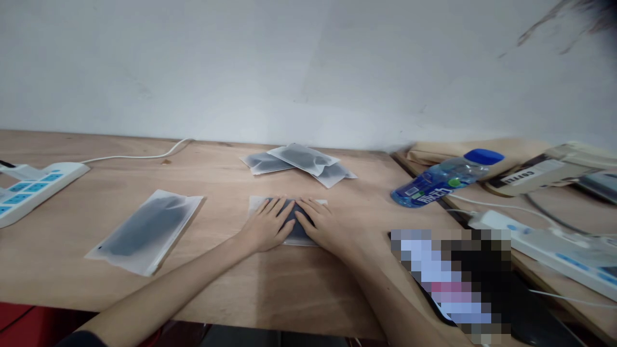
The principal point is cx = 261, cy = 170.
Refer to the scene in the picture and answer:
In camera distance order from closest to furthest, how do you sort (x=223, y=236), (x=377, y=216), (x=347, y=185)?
1. (x=223, y=236)
2. (x=377, y=216)
3. (x=347, y=185)

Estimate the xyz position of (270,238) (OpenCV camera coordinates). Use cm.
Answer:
(1.6, 16.9, 28.9)

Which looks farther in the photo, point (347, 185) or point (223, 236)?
point (347, 185)

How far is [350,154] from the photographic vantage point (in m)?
0.56

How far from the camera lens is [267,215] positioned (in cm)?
32.2

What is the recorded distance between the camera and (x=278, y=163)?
466 mm

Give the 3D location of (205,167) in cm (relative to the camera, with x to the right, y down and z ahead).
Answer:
(-18.0, -1.2, 49.2)

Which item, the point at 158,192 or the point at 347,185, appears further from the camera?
the point at 347,185

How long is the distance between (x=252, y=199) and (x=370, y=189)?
333mm

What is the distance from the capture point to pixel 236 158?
527 mm

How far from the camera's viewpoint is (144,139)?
0.60 metres

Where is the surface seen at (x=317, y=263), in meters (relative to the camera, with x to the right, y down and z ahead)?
(0.101, 0.224, 0.279)

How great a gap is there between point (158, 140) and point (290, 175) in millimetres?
536

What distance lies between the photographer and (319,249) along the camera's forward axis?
30.2 centimetres

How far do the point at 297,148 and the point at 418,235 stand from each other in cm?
38.0

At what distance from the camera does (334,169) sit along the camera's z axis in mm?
441

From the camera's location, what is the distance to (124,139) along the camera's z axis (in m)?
0.59

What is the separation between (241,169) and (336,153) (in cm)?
36.3

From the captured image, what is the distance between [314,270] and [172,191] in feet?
1.28

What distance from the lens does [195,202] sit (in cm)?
36.4

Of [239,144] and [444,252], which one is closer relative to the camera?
[444,252]

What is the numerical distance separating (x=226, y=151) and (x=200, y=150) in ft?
0.31

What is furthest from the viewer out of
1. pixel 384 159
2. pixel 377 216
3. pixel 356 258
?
pixel 384 159
